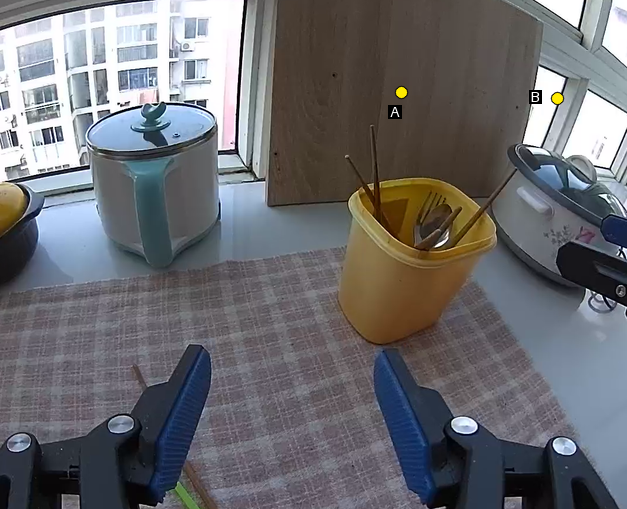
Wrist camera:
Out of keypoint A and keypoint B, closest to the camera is keypoint A.
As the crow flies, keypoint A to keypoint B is 69.6 centimetres.
